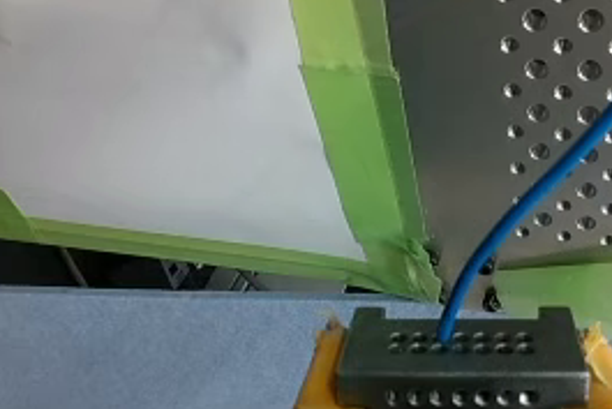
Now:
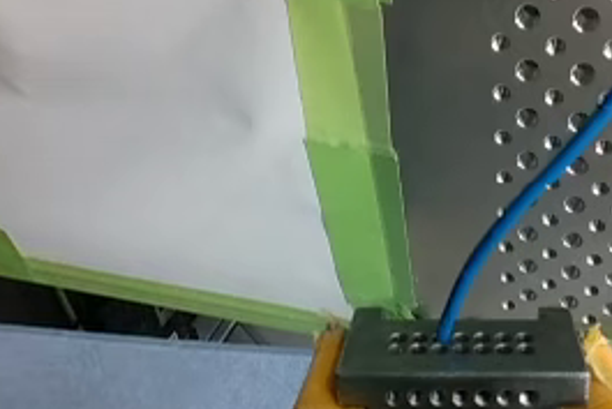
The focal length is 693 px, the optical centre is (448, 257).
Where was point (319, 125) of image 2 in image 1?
[315, 48]
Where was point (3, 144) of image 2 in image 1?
out of view
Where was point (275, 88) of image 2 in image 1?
[266, 11]
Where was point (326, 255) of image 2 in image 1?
[331, 191]
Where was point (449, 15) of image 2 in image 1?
out of view
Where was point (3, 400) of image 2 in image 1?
[17, 364]
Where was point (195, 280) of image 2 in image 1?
[199, 229]
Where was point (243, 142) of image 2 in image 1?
[236, 73]
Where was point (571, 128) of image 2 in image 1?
[582, 29]
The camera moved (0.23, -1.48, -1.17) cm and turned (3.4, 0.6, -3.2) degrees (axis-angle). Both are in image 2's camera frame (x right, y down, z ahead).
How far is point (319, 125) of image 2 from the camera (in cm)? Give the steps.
Same point in image 1: (315, 48)
Lens distortion: small
With the camera's turn undone = (315, 48) rotated by (-3.4, -0.6, 3.2) degrees = (320, 85)
Parallax in y = 85 − 125 = -40 px
Pixels from centre = 85 − 257 = -172 px
Depth = (focal length × move down − pixels from centre × move ahead) / parallax = (693 × (-1.48) − (-172) × (-1.17)) / (-40) = (-1025.64 − 201.24) / (-40) = -1226.88 / (-40) = 30.7 cm
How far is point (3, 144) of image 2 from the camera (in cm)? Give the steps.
Same point in image 1: out of view, so can't triangulate
Estimated depth ≈ 39.6 cm
